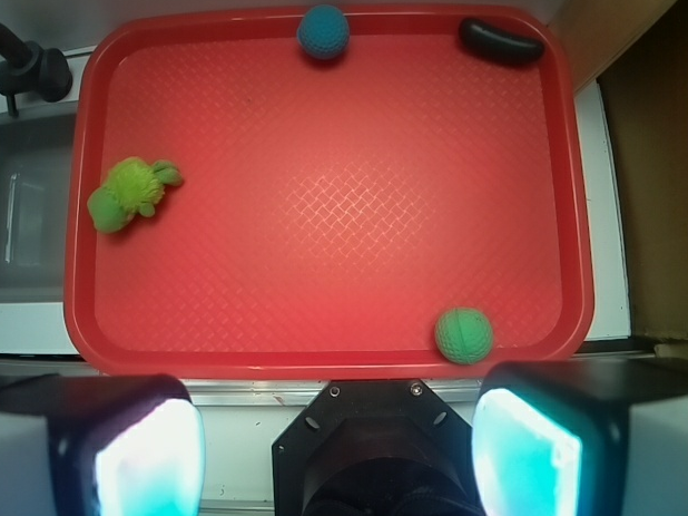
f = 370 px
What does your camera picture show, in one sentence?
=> It shows a red tray seen from above with two balls, a green toy and a dark curved object spread around its edges.
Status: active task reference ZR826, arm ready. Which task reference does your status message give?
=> The task reference is ZR826.
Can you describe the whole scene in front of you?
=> I'm looking down at a red tray with a textured base, holding a blue ball, a dark elongated object, a green ball and a lime-green soft-looking toy. The items sit near the tray's edges, leaving the middle empty. My two gripper fingers, with bright bluish-white glowing faces, show at the bottom of the view.
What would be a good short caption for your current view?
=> Small objects around a red tray
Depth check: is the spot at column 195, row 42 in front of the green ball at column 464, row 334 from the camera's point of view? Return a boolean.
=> False
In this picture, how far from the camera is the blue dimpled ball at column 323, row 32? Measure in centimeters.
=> 29.7 centimeters.
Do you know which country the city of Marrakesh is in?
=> Morocco
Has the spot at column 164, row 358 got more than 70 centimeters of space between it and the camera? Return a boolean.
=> False
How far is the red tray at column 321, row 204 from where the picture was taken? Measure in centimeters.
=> 30.5 centimeters.
